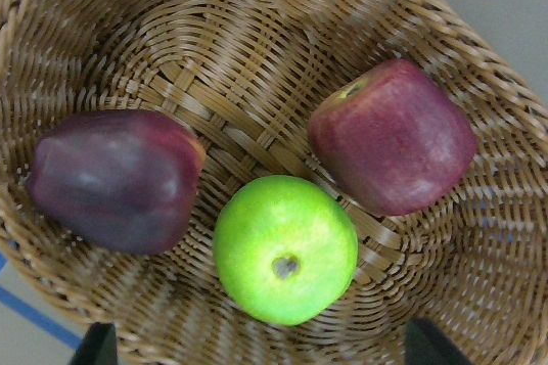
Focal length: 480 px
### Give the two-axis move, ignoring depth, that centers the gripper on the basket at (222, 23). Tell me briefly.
Move 0.013 m left and 0.125 m up.

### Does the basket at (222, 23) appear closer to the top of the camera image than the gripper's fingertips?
Yes.

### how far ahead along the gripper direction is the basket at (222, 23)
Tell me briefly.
Around 0.134 m to go.

